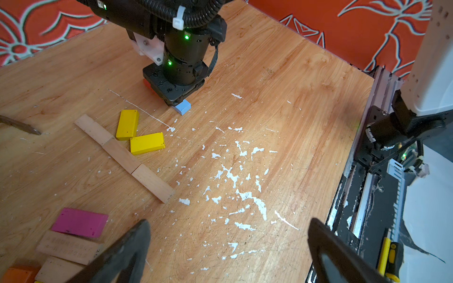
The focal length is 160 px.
the magenta block measured length: 6.5 cm
the magenta block z distance from camera: 23.3 cm
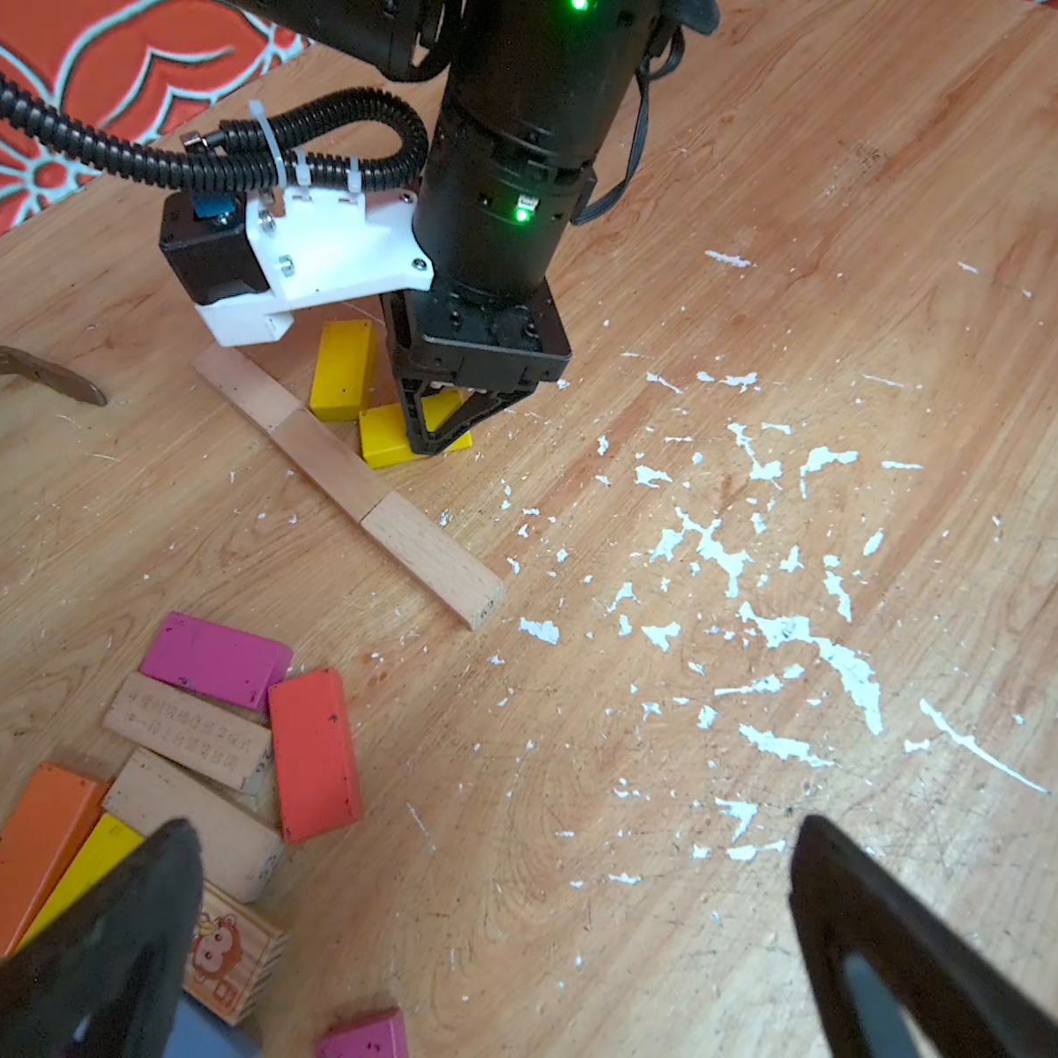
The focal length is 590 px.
the red block at pixel <315, 752> z distance from camera: 24.9 cm
